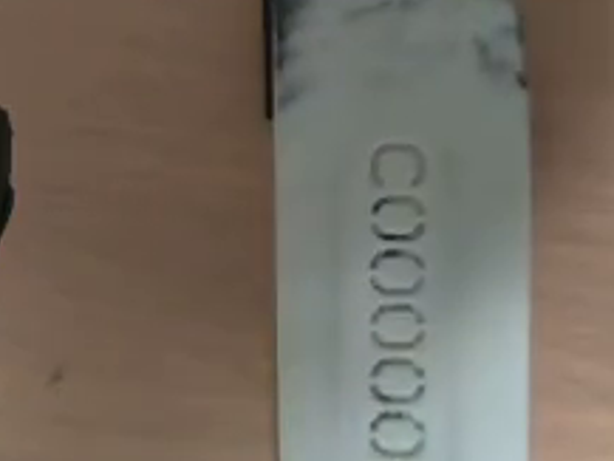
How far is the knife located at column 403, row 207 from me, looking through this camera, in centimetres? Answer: I'd say 16.9 centimetres.
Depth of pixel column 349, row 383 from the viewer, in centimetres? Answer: Depth: 17.0 centimetres.
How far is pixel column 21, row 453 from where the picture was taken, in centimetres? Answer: Roughly 17.8 centimetres.
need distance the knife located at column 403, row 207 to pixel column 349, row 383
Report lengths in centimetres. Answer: roughly 3.3 centimetres
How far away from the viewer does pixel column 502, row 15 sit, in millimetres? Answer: It's about 171 millimetres away.
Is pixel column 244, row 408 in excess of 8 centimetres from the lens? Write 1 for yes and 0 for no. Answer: 1
